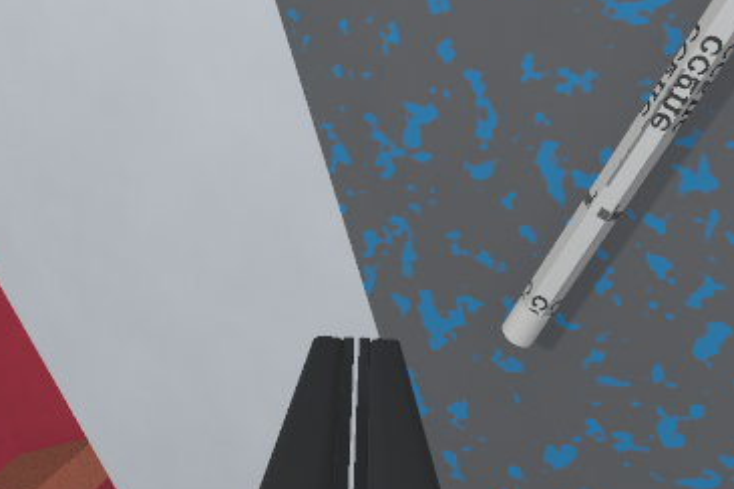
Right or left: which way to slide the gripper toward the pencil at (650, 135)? right
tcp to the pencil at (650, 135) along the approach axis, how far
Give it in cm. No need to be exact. about 7 cm
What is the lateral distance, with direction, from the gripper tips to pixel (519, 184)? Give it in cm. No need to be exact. right: 5 cm
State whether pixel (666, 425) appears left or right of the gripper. right
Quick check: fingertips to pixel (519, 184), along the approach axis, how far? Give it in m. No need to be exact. about 0.09 m
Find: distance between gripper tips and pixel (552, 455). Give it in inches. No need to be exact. about 6 in
